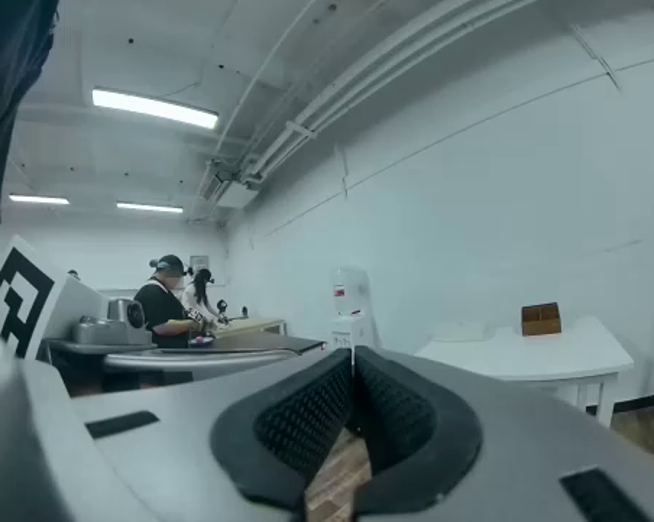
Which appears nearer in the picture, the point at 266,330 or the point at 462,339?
the point at 462,339

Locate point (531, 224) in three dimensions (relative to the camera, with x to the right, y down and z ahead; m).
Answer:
(1.274, -0.200, 1.014)

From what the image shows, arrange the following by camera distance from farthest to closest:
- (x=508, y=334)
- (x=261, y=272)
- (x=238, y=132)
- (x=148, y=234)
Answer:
1. (x=148, y=234)
2. (x=261, y=272)
3. (x=238, y=132)
4. (x=508, y=334)

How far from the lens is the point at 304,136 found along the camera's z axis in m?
2.150

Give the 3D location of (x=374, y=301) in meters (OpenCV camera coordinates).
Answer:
(0.444, 0.393, 2.048)

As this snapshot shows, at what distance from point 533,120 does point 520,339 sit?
138.1 cm

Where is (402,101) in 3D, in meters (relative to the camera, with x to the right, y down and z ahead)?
(0.693, -1.496, 1.660)

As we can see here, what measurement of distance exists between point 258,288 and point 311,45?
12.843 feet

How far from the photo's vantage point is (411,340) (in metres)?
1.746

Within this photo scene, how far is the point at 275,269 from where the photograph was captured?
11.769 feet

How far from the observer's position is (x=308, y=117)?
2044mm

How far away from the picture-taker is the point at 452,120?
4.389ft

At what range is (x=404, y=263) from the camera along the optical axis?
1777 mm

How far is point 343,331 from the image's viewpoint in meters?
1.936

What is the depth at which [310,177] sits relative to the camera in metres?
2.788

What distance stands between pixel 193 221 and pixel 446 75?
6.113m

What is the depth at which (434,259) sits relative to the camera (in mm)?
1563

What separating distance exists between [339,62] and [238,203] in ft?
9.678

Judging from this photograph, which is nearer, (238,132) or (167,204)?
(238,132)

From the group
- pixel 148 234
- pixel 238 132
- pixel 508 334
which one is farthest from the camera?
pixel 148 234

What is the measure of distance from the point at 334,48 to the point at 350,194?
173.9 cm

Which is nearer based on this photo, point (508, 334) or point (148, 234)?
point (508, 334)

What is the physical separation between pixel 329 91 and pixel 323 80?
1.069 m
